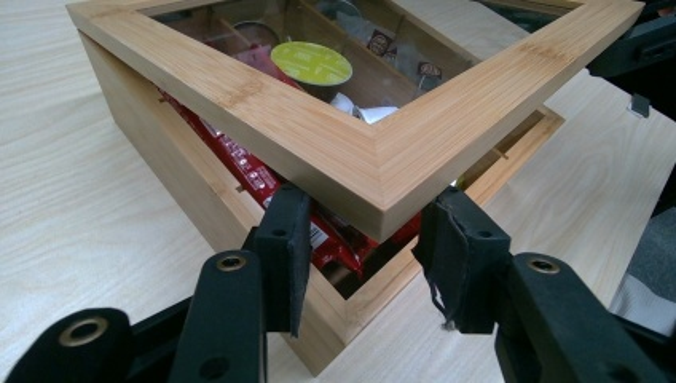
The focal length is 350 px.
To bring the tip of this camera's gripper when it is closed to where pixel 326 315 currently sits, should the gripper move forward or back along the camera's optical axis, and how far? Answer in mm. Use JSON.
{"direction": "forward", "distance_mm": 18}

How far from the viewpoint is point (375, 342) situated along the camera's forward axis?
202mm

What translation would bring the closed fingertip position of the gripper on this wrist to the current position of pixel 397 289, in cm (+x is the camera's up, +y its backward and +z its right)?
(-3.3, -3.1, 1.5)

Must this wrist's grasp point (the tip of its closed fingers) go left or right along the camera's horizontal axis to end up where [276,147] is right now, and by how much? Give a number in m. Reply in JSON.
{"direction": "left", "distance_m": 0.026}

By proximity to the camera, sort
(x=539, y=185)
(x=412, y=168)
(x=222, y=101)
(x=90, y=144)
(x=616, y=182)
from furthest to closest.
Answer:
(x=616, y=182)
(x=539, y=185)
(x=90, y=144)
(x=222, y=101)
(x=412, y=168)

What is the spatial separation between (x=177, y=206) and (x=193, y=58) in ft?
0.377

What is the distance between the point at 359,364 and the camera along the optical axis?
193 mm

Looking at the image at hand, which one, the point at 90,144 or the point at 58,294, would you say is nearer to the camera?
the point at 58,294

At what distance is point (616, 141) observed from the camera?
0.375 metres

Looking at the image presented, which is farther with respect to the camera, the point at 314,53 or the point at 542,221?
the point at 542,221

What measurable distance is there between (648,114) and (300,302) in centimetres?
53.4

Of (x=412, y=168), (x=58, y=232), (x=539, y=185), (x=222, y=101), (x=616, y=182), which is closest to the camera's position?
(x=412, y=168)

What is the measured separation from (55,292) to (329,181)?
18.7 centimetres

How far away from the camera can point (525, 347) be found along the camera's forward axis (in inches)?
2.62

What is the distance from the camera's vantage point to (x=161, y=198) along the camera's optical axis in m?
0.228

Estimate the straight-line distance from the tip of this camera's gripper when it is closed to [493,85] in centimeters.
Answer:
6.6

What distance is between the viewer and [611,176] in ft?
1.106

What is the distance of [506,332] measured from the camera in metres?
0.071

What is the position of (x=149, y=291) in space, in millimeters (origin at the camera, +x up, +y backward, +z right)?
(-56, -193, -106)

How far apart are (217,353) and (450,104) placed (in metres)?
0.096

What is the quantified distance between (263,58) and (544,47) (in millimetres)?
151

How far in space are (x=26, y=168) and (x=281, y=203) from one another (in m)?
0.230

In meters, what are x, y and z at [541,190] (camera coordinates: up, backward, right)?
(0.001, -0.305, 0.180)

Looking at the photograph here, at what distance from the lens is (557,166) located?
0.329 m

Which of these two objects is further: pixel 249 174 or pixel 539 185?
pixel 539 185

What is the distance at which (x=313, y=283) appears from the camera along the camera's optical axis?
137mm

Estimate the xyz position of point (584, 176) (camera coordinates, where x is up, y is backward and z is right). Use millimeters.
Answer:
(15, -328, 236)
